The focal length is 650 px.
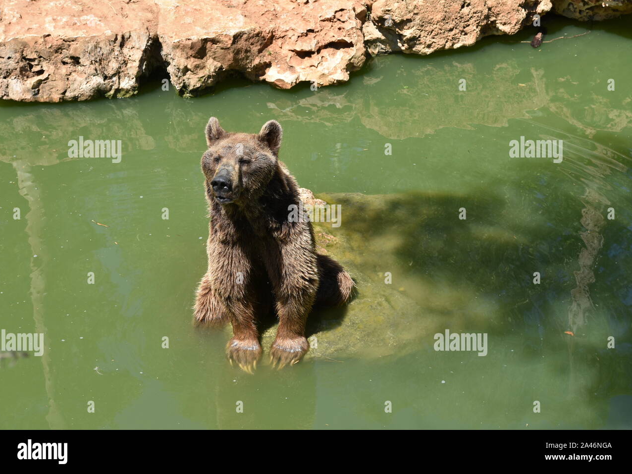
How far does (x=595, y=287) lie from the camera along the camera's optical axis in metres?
8.25

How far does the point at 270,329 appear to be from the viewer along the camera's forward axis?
25.7 ft

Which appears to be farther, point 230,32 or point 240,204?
point 230,32

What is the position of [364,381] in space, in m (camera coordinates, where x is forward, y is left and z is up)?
(7.15, -0.53, -1.59)

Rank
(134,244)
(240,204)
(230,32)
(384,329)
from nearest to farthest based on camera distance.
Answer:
(240,204), (384,329), (134,244), (230,32)

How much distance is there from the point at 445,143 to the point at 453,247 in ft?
10.8

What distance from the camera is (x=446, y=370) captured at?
726cm

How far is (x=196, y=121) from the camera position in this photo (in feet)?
42.1

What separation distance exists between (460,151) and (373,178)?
68.7 inches

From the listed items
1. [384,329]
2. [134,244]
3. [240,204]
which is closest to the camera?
[240,204]

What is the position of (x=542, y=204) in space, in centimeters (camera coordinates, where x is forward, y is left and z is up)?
(993, -346, 50)

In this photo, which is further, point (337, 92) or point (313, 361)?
point (337, 92)

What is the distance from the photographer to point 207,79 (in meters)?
13.4

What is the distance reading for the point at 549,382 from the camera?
23.1 ft

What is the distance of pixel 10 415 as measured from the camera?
6.94 metres

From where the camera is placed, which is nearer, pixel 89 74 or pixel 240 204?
pixel 240 204

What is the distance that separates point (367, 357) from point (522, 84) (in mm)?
8356

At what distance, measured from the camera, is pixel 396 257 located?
28.9 feet

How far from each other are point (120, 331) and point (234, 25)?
7.91 metres

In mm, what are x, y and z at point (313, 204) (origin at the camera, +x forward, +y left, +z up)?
(9578, 33, 482)

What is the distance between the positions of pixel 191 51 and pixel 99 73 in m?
2.02

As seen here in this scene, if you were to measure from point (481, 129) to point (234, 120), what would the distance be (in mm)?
4729

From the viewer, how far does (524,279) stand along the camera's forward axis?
8.44 metres
